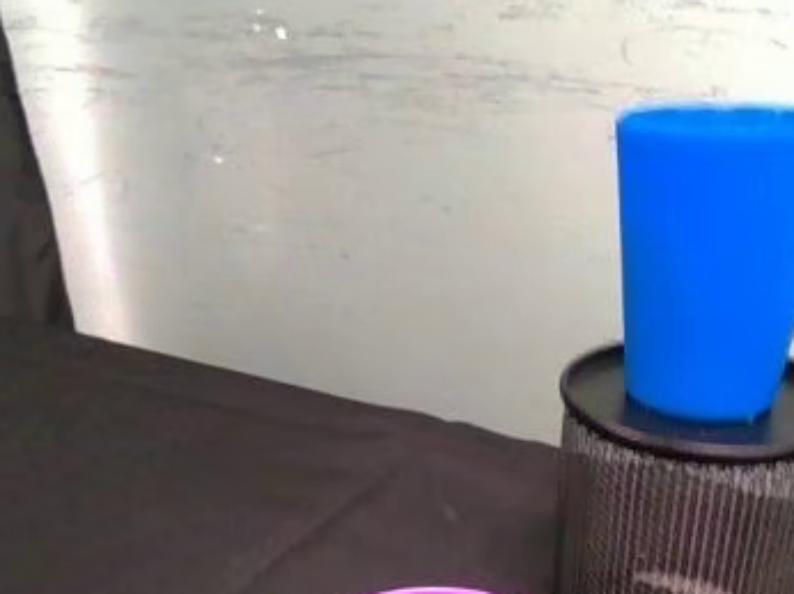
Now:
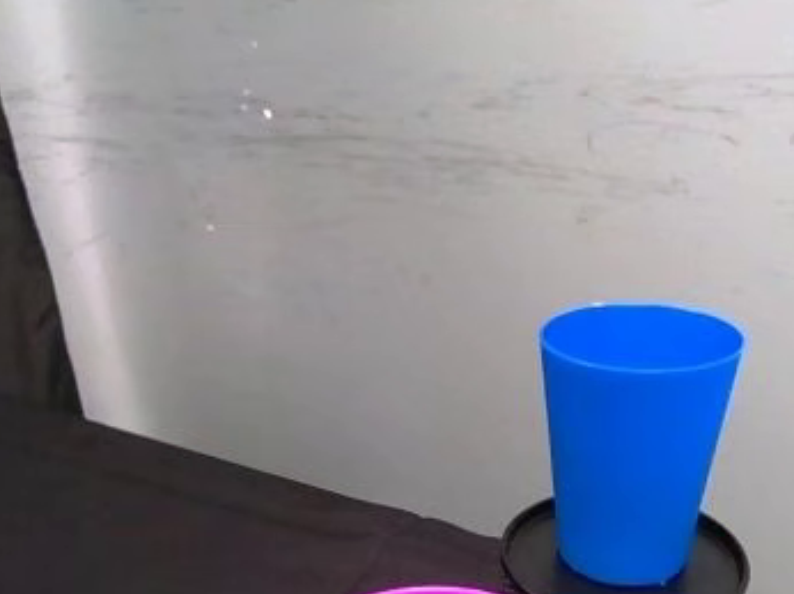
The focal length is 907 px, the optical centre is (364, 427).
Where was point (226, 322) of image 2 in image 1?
[232, 261]
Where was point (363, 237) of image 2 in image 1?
[380, 164]
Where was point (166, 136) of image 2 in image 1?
[174, 62]
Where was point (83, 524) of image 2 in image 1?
[80, 423]
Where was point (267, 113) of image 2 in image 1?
[280, 33]
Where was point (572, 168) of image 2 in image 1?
[605, 81]
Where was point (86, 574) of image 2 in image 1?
[81, 468]
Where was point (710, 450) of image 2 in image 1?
out of view
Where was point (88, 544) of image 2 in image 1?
[84, 442]
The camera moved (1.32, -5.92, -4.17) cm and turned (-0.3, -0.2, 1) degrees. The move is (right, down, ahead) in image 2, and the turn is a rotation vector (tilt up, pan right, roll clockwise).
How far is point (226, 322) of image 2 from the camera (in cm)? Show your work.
Match in image 1: (232, 261)
Lens distortion: small
With the camera's turn undone = (232, 261) rotated by (0.3, 0.2, -1) degrees = (232, 258)
Shift in y = 258 − 322 = -64 px
Pixels from centre = 258 − 427 = -169 px
Depth = (focal length × move down − pixels from centre × move ahead) / shift = (907 × (-5.92) − (-169) × (-4.17)) / (-64) = (-5369.44 − 704.73) / (-64) = -6074.17 / (-64) = 94.9 cm
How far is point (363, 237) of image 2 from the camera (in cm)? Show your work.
Match in image 1: (380, 164)
Lens distortion: small
With the camera's turn undone = (380, 164) rotated by (0.3, 0.2, -1) degrees = (379, 159)
Shift in y = 159 − 237 = -78 px
Pixels from centre = 159 − 427 = -268 px
Depth = (focal length × move down − pixels from centre × move ahead) / shift = (907 × (-5.92) − (-268) × (-4.17)) / (-78) = (-5369.44 − 1117.56) / (-78) = -6487 / (-78) = 83.2 cm
